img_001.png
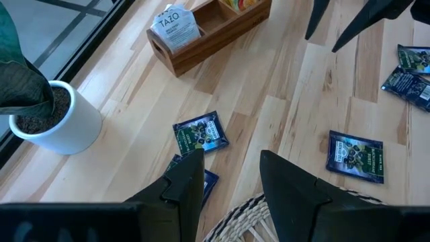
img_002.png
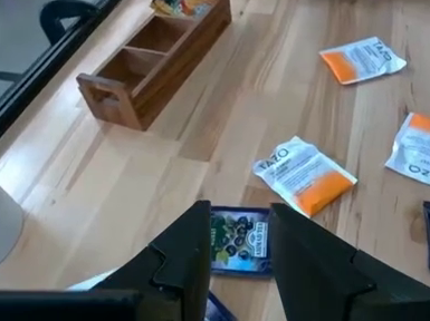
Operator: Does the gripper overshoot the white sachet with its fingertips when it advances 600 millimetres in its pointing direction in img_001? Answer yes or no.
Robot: Yes.
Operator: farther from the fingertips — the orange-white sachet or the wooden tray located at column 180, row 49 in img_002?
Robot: wooden tray
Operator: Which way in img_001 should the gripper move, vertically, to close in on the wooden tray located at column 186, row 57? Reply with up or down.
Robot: up
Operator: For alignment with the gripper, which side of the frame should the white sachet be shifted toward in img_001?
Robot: right
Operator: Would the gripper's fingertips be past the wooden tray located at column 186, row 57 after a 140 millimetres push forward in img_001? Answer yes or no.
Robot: No.
